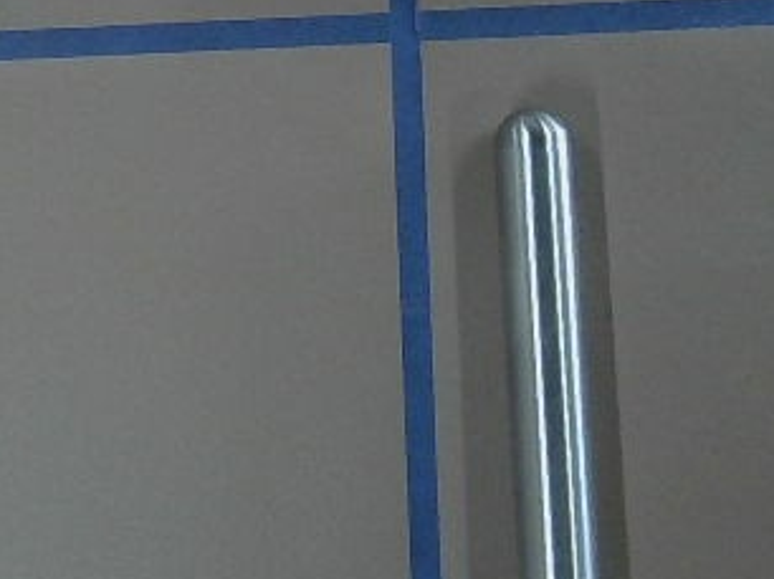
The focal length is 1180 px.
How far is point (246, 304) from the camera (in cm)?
38.8
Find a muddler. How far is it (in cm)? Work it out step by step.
Position in the image: (552, 408)
Edges: (513, 436), (594, 433)
Apparent span = sqrt((594 - 513)^2 + (436 - 433)^2) = 81 px
Physical span ≈ 2.5 cm
Distance = focal length * physical span / apparent span = 1180 * 2.5 / 81 = 36.4 cm
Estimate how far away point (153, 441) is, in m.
0.391
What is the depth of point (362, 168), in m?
0.385
